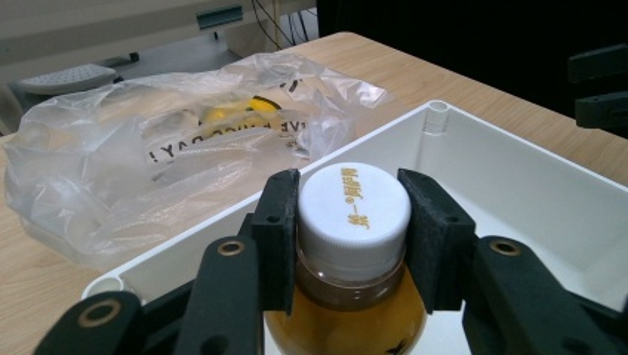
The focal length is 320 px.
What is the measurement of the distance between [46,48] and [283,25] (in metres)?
1.04

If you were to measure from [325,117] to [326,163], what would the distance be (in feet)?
0.40

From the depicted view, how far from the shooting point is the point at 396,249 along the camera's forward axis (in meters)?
0.08

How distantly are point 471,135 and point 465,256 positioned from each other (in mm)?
232

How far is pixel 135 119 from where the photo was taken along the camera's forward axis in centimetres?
28.6

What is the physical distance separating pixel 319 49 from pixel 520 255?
571mm

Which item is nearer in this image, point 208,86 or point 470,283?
point 470,283

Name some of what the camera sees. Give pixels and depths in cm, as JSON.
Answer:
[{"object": "white cap", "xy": [354, 203], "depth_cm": 8.5}]

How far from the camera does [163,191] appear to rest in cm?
19.7

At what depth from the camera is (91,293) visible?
0.522 feet

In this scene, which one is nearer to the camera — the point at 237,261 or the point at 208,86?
the point at 237,261

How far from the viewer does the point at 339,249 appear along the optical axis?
76 millimetres

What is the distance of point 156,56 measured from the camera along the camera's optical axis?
1986mm

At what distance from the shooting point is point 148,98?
31.9 centimetres

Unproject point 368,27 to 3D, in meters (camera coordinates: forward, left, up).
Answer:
(1.506, -0.260, 0.706)

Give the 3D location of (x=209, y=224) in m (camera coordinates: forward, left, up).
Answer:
(0.189, 0.061, -0.028)

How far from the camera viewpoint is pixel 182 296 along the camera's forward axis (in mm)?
68

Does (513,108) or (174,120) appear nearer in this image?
(174,120)
